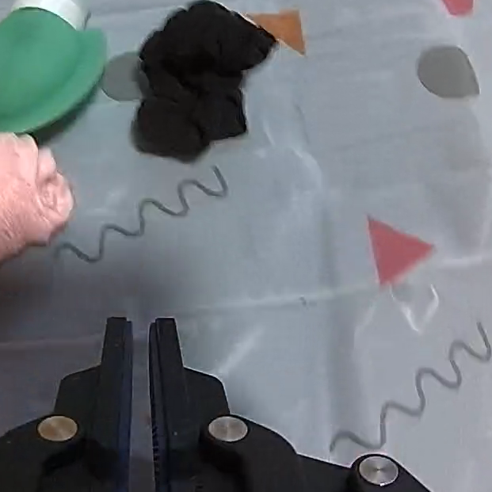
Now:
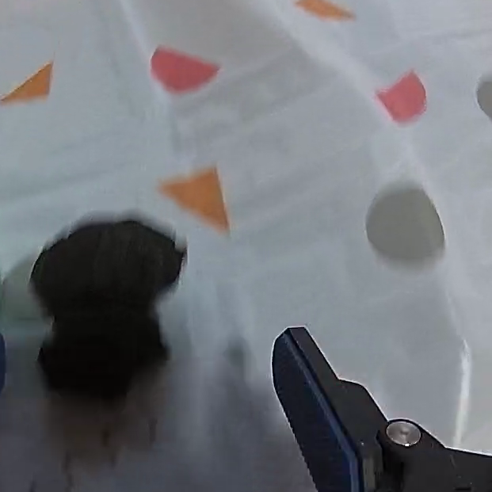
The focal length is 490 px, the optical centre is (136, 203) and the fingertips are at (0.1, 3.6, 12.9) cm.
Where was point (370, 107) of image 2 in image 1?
out of view
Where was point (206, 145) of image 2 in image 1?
out of view
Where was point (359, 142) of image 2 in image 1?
[417, 12]
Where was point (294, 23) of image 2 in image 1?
out of view
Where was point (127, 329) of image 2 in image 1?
[217, 95]
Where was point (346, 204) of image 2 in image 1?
[402, 49]
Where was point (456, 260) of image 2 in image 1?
[488, 110]
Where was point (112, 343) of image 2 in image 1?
[203, 103]
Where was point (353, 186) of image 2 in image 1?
[409, 40]
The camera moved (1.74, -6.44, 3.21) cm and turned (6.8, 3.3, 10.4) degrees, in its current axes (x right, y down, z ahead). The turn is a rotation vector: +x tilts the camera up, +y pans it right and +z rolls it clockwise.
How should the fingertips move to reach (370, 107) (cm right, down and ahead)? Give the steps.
In image 1: out of view, so can't triangulate
Estimated depth ≈ 18.0 cm
Right of the camera ≈ 9.5 cm
Down from the camera ≈ -3.9 cm
From the fingertips = (right, down, depth) - fingertips = (9.5, -3.9, 18.0) - (0.1, 3.6, 12.9) = (9.4, -7.5, 5.1) cm
Between the fingers? no
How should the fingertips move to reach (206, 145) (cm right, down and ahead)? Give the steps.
In image 1: out of view, so can't triangulate
Estimated depth ≈ 20.1 cm
Right of the camera = (x - centre x) × depth / focal length = (206 - 136) × 20.1 / 490 = 2.9 cm
Down from the camera = (y - centre y) × depth / focal length = (145 - 203) × 20.1 / 490 = -2.4 cm
From the fingertips = (right, down, depth) - fingertips = (2.9, -2.4, 20.1) - (0.1, 3.6, 12.9) = (2.8, -6.0, 7.2) cm
Between the fingers? no
